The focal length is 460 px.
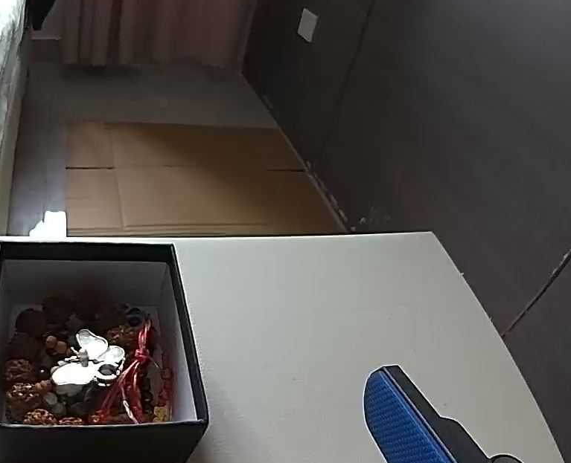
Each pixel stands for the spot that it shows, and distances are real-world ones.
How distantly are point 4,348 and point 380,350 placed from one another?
0.258 metres

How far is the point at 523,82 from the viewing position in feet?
2.296

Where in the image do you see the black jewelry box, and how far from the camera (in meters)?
(92,351), 0.218 meters

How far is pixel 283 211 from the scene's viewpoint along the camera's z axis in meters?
1.183

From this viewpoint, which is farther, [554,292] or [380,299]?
[554,292]

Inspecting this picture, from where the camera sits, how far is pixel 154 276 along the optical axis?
273 millimetres

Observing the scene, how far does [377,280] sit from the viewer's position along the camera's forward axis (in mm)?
391

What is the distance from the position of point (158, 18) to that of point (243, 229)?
2.889ft

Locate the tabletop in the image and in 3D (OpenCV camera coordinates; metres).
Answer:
(301,314), at (0.013, 0.061, 0.338)

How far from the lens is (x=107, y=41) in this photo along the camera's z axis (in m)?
1.398

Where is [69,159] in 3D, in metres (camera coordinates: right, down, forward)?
(-0.556, -0.193, 1.089)

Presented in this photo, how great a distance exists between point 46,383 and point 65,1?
1.459 metres

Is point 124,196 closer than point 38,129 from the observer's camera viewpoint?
Yes

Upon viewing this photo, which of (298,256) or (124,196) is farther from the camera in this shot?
(124,196)

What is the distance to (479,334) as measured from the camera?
0.377 m

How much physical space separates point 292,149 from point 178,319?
1.244 metres

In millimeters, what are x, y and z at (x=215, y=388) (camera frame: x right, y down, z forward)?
(-40, 97, 270)

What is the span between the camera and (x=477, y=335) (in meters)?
0.375

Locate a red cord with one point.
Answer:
(140, 352)

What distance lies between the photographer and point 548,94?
656 millimetres
